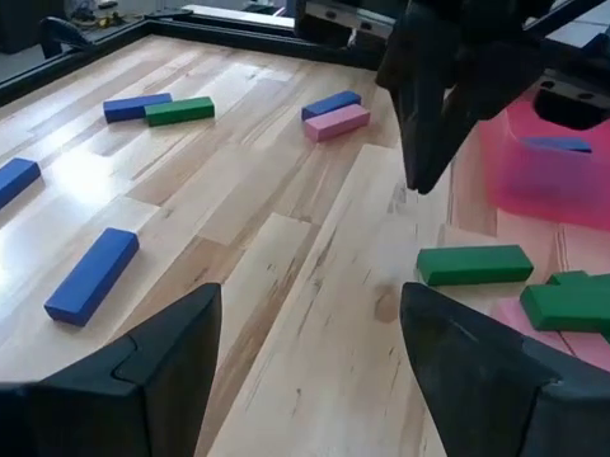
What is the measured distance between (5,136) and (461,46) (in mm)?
441

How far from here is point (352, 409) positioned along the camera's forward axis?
0.224 metres

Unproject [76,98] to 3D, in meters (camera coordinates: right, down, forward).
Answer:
(-0.278, -0.159, 0.483)

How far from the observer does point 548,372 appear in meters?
0.064

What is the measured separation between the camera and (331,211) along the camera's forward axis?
34.9cm

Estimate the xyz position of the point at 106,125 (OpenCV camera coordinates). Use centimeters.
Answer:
(-21.8, -11.4, 43.7)

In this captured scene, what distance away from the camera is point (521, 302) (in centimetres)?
26.4

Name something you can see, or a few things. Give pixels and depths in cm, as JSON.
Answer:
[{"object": "blue block", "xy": [93, 274], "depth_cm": 26.2}]

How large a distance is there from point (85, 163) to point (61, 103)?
0.481 ft

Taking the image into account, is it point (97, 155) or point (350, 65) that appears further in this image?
point (350, 65)

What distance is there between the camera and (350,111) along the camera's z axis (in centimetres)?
45.9

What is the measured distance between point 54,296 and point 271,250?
149 mm

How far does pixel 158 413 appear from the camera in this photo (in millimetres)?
61

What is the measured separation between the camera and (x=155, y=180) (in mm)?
367

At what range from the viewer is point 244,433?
210mm

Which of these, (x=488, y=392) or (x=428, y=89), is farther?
(x=428, y=89)

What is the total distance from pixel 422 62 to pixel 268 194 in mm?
189

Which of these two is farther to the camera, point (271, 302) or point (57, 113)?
point (57, 113)
